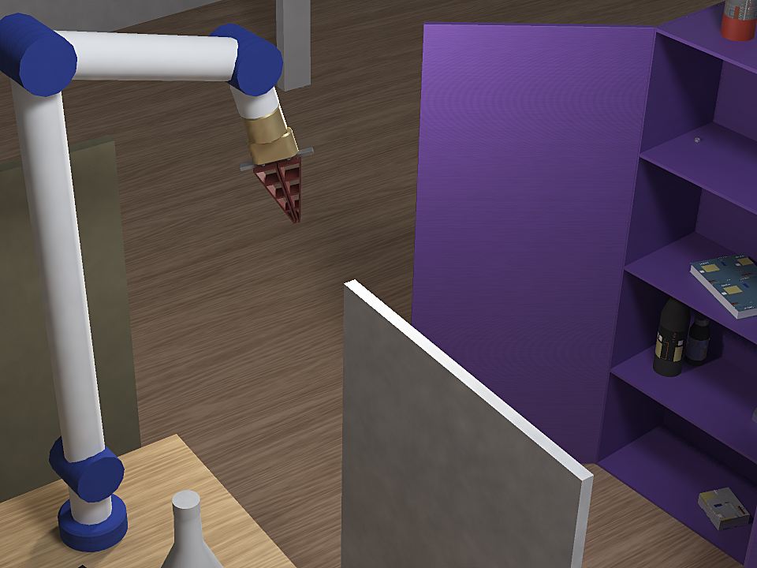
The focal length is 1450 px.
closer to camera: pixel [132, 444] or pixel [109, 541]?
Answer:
The nearer one is pixel [109, 541].
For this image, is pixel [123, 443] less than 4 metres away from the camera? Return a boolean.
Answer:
True
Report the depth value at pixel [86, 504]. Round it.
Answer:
Its depth is about 1.9 metres.
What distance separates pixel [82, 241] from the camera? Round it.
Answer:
That's 2.1 metres.
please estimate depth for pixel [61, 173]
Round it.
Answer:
Depth: 1.6 metres.
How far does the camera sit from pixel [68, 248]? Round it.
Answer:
I'd say 1.7 metres.
